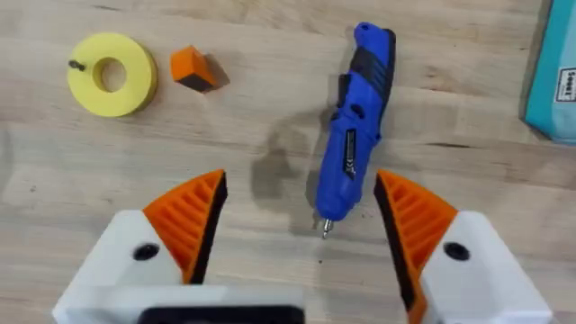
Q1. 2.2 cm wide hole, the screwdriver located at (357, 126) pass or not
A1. nope

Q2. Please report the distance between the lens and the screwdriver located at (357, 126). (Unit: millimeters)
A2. Close to 327 mm.

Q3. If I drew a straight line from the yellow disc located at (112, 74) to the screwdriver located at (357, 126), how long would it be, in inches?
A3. Around 10.7 in.

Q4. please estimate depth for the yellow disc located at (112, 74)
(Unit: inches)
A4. Somewhere near 14.2 in.

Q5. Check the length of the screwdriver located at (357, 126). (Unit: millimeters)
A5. About 199 mm, I think.

